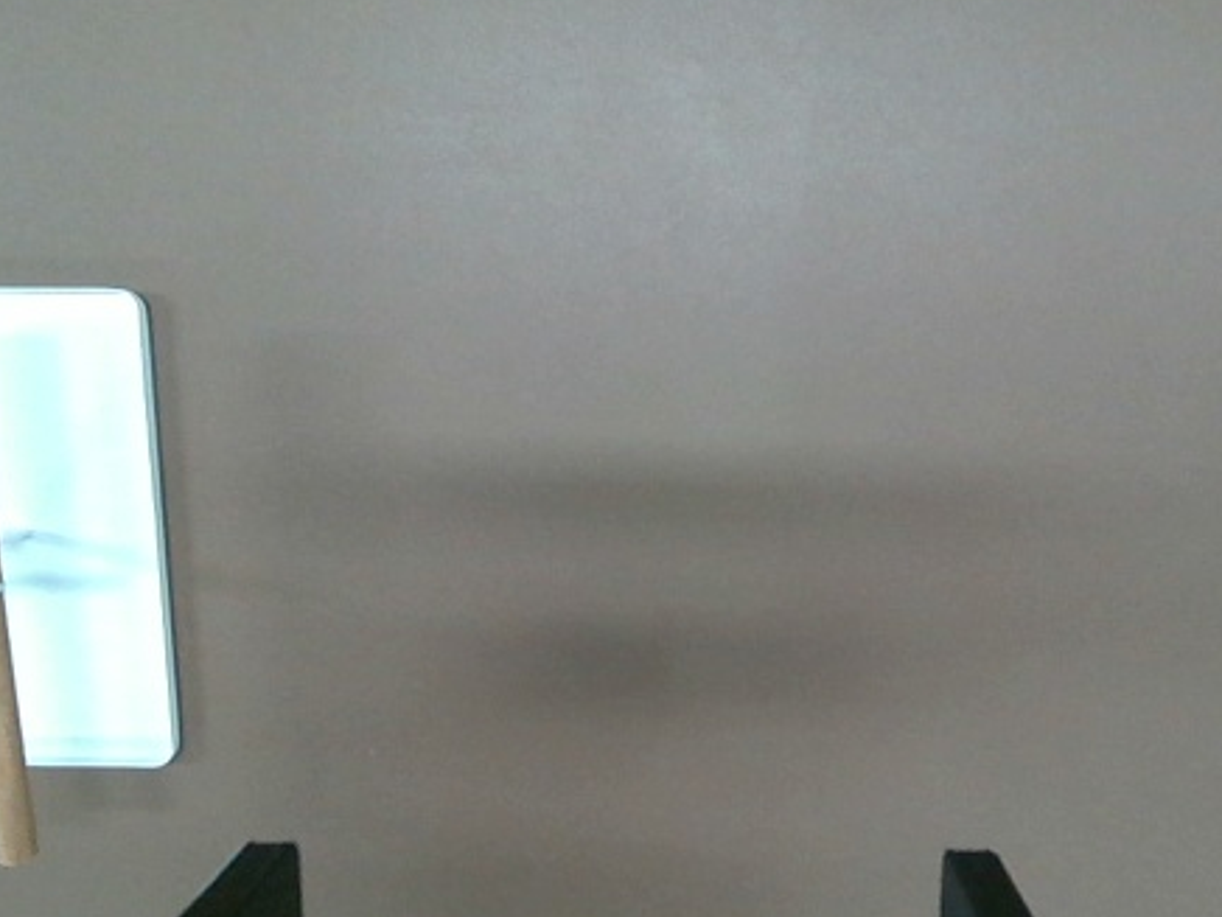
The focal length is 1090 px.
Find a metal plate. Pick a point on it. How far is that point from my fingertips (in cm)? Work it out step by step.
Where the fingertips would meet: pixel (627, 871), depth ≈ 16.4 cm
Metal plate: pixel (60, 351), depth ≈ 50.8 cm
Forward = object depth - fingertip depth = 50.8 - 16.4 = 34.4 cm
Right of the fingertips ≈ -28.9 cm
Down from the fingertips ≈ -11.4 cm
Straight-line distance = sqrt(forward^2 + right^2 + down^2) = sqrt(34.4^2 + (-28.9)^2 + (-11.4)^2) = 46.4 cm
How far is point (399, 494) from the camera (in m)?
0.528
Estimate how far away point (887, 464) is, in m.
0.524
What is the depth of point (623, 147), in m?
0.499
